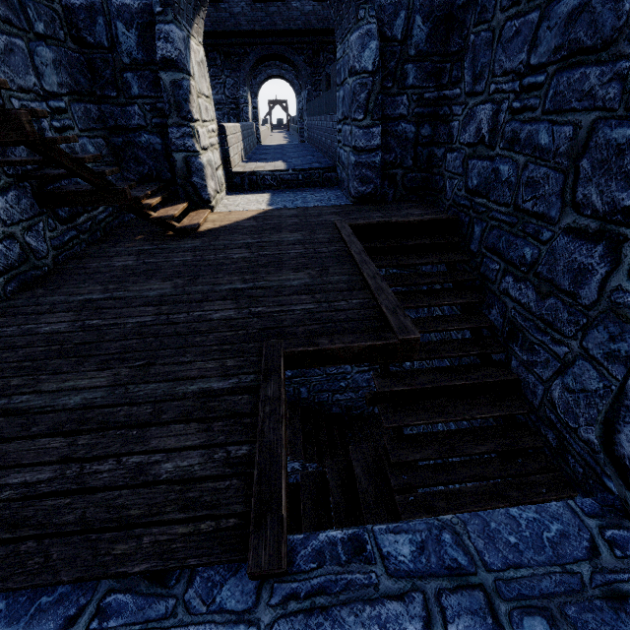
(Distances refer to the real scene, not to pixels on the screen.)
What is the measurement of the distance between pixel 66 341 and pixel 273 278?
1.96m

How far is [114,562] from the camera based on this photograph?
128 centimetres

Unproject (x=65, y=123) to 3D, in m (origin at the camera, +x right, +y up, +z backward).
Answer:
(-3.57, 2.74, -4.51)

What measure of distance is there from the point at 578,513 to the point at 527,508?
213 mm

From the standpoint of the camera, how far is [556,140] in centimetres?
340

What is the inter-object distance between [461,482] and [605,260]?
262 cm

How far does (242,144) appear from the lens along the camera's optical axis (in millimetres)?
10258

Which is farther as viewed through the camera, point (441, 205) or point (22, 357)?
point (441, 205)

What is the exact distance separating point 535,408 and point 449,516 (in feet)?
11.2

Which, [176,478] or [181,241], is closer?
[176,478]

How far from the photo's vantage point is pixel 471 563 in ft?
4.14

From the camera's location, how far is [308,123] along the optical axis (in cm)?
1516

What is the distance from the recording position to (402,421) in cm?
374

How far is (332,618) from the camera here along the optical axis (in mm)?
1135

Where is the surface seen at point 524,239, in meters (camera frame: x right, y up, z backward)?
(2.64, 0.95, -3.98)

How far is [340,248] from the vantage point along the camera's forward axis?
14.0ft

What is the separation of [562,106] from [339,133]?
4.87 metres

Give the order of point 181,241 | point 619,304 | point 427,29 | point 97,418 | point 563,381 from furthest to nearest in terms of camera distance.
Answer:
1. point 427,29
2. point 181,241
3. point 563,381
4. point 619,304
5. point 97,418

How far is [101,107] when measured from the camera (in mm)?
5230

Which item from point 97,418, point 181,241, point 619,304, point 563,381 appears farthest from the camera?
point 181,241

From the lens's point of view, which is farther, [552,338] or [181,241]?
[181,241]

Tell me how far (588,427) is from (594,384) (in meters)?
0.49

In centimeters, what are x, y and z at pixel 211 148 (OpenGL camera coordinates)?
(-213, 343, -647)
